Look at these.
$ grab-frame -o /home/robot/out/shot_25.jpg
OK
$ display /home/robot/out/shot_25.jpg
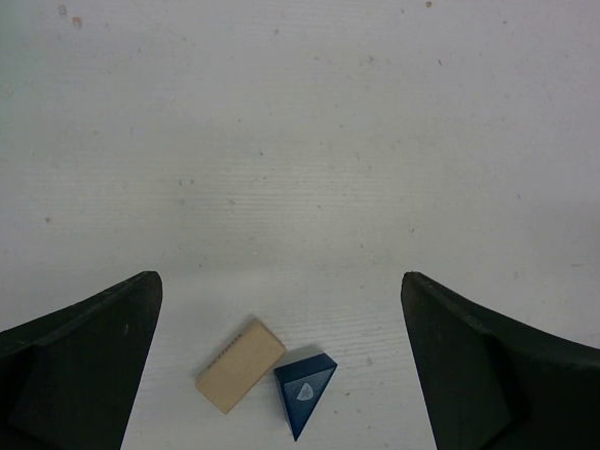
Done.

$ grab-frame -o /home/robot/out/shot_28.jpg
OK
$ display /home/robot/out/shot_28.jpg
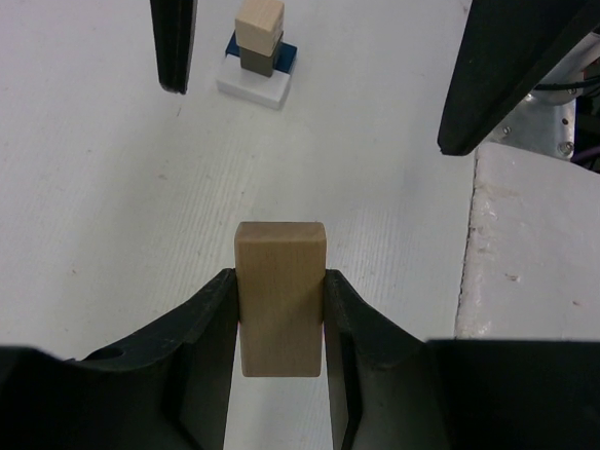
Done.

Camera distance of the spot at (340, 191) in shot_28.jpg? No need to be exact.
around 352 millimetres
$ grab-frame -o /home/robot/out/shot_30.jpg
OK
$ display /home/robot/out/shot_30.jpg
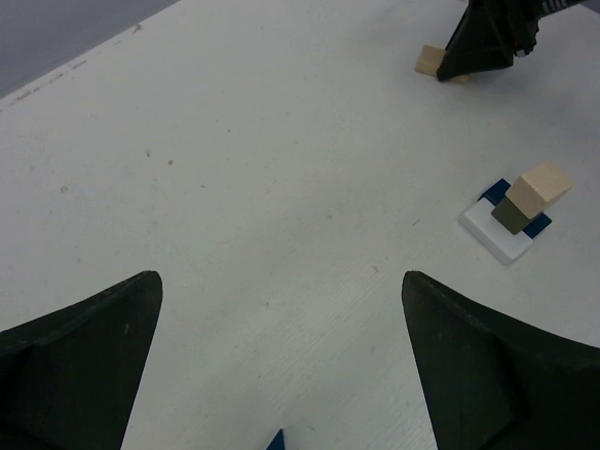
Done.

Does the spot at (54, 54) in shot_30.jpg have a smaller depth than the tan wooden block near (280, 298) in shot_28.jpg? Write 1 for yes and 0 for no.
0
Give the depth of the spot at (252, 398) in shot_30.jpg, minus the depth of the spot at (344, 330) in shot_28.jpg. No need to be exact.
223 millimetres
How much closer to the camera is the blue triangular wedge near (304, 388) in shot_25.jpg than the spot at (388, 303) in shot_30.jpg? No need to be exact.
86 millimetres
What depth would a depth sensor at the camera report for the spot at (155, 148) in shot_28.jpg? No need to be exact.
around 344 millimetres
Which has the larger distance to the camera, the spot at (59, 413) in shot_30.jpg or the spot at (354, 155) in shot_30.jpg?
the spot at (354, 155) in shot_30.jpg
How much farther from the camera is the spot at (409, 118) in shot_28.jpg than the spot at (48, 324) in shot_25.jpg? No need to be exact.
288 millimetres
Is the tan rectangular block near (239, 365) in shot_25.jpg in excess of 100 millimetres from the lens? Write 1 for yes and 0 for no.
1
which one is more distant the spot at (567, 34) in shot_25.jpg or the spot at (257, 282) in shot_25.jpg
the spot at (567, 34) in shot_25.jpg
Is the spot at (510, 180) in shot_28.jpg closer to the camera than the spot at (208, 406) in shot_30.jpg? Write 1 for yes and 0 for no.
0
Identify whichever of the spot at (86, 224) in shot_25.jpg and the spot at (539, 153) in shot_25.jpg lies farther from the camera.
the spot at (539, 153) in shot_25.jpg
